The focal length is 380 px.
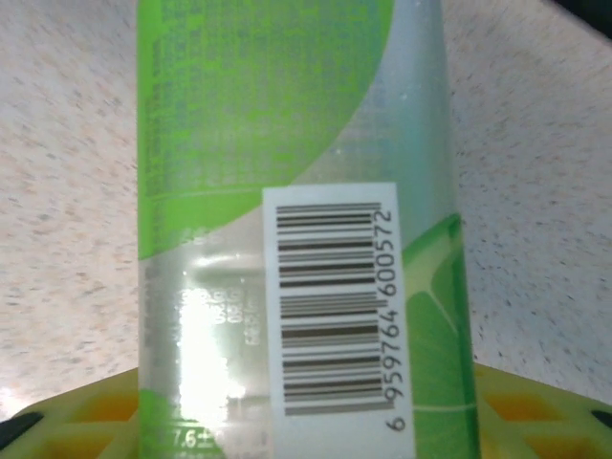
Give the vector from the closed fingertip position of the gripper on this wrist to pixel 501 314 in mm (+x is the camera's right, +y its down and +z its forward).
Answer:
(111, 12, 122)

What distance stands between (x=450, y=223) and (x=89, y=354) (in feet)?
0.696

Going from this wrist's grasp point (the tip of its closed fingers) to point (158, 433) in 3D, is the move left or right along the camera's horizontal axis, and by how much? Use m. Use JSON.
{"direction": "left", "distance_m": 0.022}

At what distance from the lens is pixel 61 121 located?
9.18 inches

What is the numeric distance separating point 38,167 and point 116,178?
0.157 feet

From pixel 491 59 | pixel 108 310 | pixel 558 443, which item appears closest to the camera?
pixel 558 443

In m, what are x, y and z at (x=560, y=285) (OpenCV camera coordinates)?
(0.151, 0.031, 0.220)

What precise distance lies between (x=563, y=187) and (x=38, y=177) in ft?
1.069

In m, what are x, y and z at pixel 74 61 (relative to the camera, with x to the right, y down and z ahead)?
(-0.154, -0.113, 0.244)

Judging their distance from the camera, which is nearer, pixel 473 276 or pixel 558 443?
pixel 558 443

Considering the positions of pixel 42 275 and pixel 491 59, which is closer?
pixel 42 275

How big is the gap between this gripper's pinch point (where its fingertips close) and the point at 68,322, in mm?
173

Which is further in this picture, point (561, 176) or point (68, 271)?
point (561, 176)

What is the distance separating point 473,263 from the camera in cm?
22.1

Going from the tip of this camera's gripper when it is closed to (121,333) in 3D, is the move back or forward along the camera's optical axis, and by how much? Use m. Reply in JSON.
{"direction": "forward", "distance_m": 0.111}

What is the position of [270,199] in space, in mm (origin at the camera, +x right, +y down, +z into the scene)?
(-5, -5, 52)

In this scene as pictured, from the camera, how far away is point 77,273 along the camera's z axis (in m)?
0.211

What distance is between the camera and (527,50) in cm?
26.2

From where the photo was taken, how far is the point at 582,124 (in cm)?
24.8

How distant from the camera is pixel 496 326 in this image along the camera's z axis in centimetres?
21.3

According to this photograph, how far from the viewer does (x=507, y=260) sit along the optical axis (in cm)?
22.3

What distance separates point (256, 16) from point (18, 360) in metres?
0.228

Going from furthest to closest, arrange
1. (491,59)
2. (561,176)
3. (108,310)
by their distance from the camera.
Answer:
(491,59) > (561,176) > (108,310)

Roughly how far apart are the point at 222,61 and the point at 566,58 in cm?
30.1

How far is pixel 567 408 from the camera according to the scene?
0.198 feet

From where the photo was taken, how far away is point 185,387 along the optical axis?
0.050m
